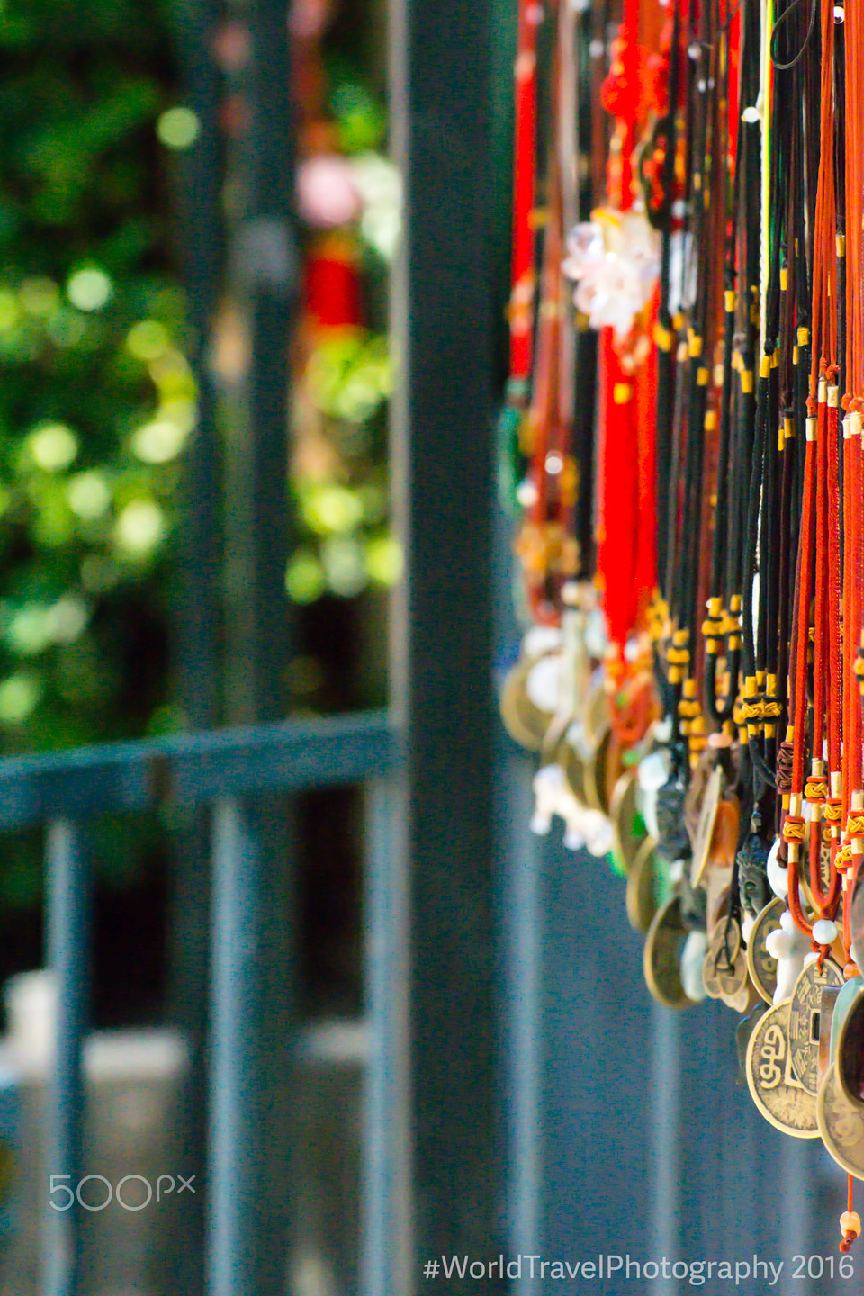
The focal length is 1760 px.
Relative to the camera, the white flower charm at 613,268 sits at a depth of 422 millimetres.
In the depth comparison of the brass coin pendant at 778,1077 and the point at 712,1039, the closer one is the brass coin pendant at 778,1077.
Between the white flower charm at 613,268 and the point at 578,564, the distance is 85 millimetres.
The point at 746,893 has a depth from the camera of 375 millimetres.
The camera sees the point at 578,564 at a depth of 472 millimetres.
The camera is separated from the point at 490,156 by 554 millimetres.
